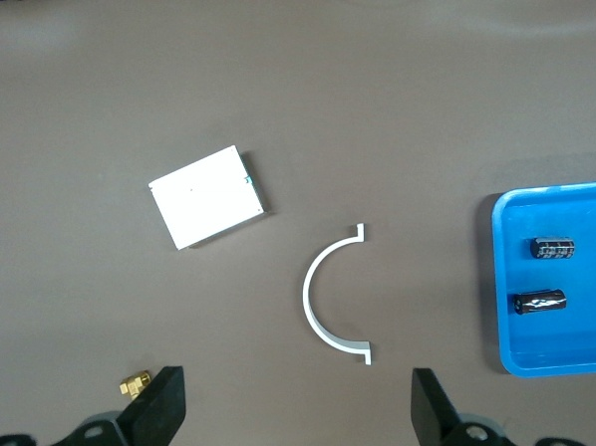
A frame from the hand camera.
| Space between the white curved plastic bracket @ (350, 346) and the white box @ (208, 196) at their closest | 9.6 centimetres |
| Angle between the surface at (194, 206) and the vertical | 89 deg |
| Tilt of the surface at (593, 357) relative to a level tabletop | 64 deg |
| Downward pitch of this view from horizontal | 86 deg |
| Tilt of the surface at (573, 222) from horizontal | 0 deg |
